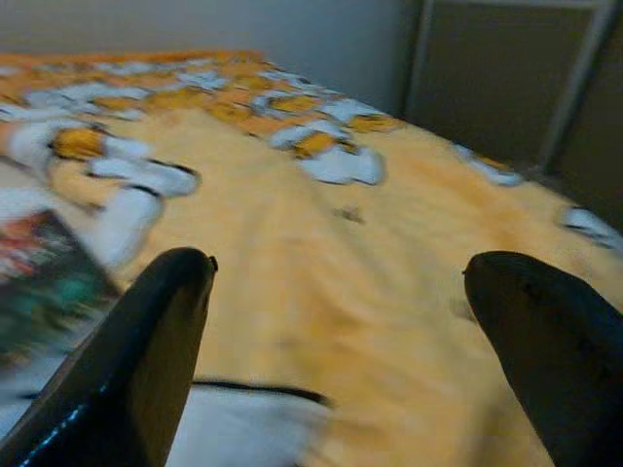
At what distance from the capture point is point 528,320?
7.9 cm

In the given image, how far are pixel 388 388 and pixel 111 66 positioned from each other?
1186 mm

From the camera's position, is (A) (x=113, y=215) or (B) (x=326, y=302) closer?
(B) (x=326, y=302)

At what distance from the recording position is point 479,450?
0.228 m

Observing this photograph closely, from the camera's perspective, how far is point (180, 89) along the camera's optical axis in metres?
0.893

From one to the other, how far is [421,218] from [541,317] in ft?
1.190

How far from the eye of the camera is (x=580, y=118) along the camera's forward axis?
1037 mm

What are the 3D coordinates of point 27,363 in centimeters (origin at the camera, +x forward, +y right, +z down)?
(26.0, -18.6, 8.7)

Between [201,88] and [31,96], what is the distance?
1.130 feet

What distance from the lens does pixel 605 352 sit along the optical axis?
0.201 feet

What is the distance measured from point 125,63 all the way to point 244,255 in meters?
1.064

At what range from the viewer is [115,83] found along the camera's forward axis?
935 millimetres

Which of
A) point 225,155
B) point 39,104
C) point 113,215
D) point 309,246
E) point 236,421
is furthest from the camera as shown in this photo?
point 39,104

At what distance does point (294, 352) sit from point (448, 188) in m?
0.310

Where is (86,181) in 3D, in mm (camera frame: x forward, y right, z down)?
(443, -252, -55)

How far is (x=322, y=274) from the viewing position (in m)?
0.296

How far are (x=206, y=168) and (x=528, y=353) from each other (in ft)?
1.225

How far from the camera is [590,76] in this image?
0.994 m

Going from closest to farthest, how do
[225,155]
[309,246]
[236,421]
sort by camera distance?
[236,421] → [309,246] → [225,155]

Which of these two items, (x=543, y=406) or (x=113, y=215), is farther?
(x=113, y=215)

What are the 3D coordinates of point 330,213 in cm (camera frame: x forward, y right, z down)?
(36.5, 1.8, -1.6)

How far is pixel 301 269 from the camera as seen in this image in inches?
11.91

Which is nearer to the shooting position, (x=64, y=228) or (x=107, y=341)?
(x=107, y=341)
